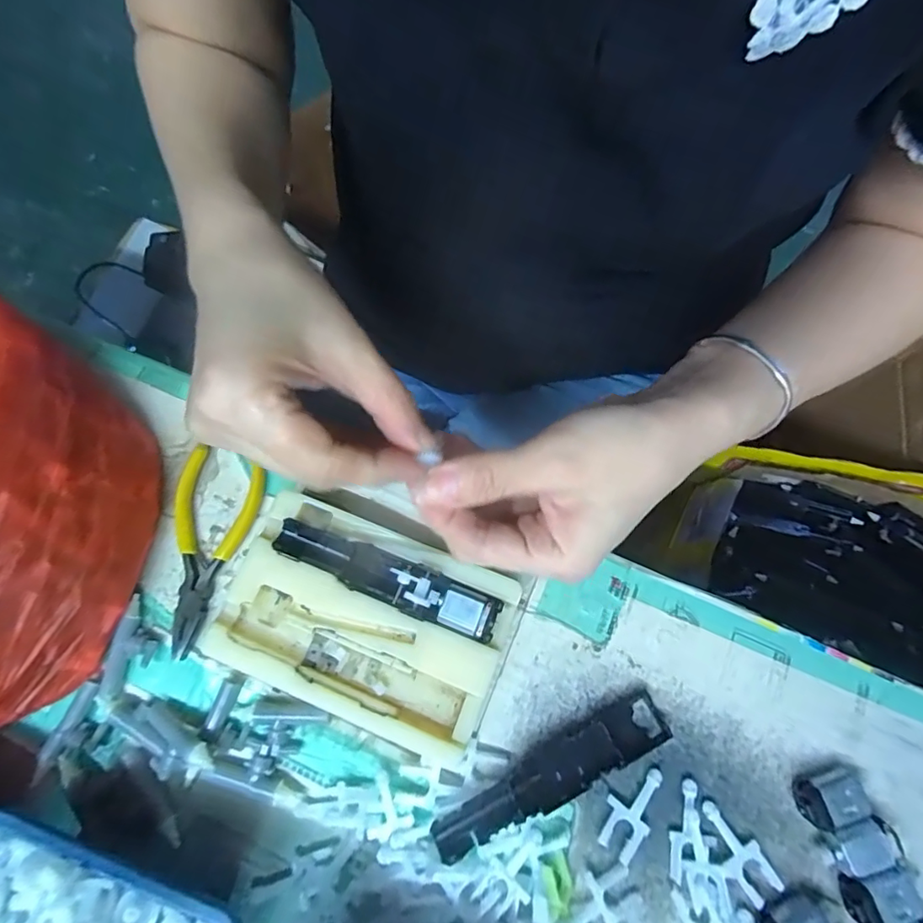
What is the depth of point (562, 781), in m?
0.23
